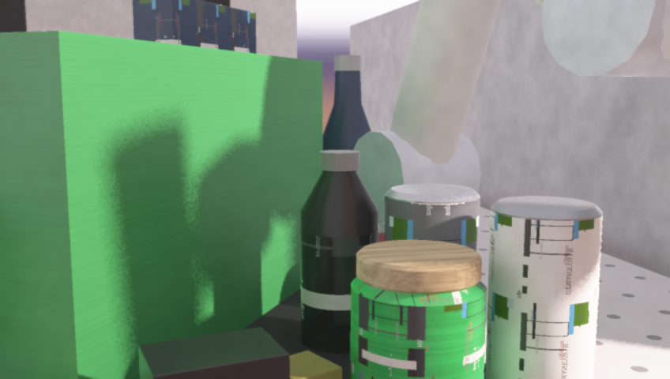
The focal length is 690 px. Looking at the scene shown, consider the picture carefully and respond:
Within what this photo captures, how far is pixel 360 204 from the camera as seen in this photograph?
497 millimetres

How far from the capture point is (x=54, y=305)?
14.47 inches

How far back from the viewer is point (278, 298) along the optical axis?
62.0 cm

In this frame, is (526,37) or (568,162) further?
(526,37)

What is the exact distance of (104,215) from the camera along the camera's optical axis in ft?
1.259

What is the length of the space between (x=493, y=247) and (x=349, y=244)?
0.367 ft

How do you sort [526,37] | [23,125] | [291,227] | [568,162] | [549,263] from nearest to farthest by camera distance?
[23,125]
[549,263]
[291,227]
[568,162]
[526,37]

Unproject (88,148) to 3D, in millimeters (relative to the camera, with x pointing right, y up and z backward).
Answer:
(-132, 22, -368)

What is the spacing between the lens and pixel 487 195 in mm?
1187

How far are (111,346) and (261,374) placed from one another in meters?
0.107

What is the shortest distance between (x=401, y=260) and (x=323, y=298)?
13.2cm

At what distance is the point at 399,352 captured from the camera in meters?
0.372

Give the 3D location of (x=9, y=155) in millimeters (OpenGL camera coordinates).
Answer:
(-172, 18, -364)

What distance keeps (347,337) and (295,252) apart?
16.5cm

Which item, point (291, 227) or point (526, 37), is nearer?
point (291, 227)

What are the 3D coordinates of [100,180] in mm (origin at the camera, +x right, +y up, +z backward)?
(-129, 5, -379)

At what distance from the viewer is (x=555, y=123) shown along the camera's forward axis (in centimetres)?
96.8

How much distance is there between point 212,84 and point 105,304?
0.178 metres

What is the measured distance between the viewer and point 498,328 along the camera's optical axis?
0.419 metres

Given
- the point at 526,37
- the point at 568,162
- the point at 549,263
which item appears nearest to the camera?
the point at 549,263

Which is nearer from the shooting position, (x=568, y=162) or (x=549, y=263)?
(x=549, y=263)

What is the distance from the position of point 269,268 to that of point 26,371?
0.247 m

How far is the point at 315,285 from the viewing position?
0.502 metres
